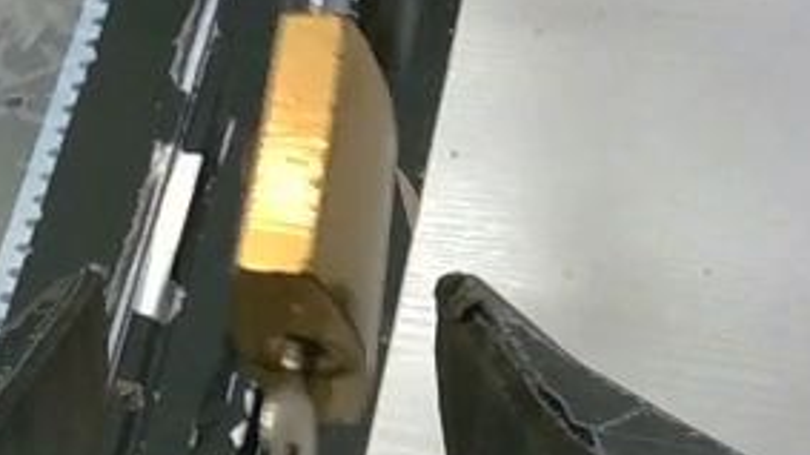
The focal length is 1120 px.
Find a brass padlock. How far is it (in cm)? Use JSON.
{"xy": [321, 178], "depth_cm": 13.5}
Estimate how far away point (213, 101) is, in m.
0.467
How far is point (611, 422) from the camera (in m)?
0.094
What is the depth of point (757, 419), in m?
0.359
